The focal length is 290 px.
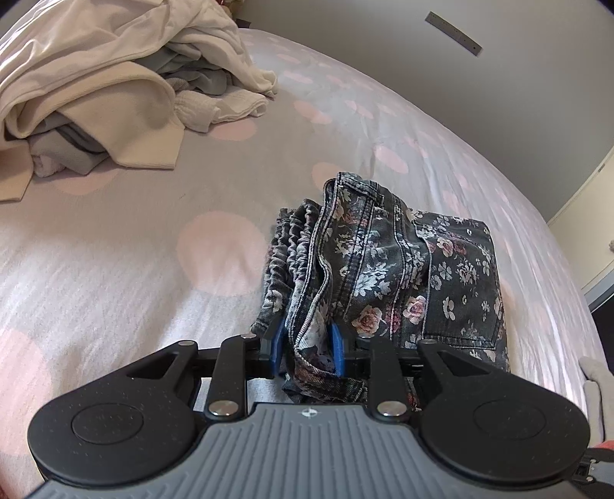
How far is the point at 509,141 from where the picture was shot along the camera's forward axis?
1.552 meters

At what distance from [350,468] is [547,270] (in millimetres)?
805

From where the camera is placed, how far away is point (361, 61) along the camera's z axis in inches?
57.07

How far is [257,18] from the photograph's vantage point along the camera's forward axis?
4.313 ft

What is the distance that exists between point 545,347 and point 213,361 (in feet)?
1.544

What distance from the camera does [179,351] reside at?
0.085 meters

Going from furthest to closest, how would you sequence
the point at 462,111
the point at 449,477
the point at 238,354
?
the point at 462,111 → the point at 238,354 → the point at 449,477

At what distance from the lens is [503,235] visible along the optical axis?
498 millimetres

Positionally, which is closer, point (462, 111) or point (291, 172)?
point (291, 172)

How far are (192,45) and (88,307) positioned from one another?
27.9 cm

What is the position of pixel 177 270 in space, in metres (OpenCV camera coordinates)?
(-0.078, 0.009, 0.157)

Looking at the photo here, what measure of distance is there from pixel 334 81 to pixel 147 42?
571 mm

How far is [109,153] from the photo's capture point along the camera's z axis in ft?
0.571

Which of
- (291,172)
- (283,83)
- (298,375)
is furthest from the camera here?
(283,83)

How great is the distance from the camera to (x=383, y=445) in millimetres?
48

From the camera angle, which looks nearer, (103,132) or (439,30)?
(103,132)

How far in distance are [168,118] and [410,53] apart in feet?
5.739

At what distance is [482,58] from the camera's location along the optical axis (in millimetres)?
1234

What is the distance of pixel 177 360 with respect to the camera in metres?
0.079

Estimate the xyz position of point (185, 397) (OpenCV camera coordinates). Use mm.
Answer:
(-36, 41, 70)

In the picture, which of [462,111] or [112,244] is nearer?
[112,244]

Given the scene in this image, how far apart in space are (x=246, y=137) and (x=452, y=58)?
5.861 ft

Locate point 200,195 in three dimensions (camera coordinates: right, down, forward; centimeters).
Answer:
(-8.4, -4.6, 20.5)
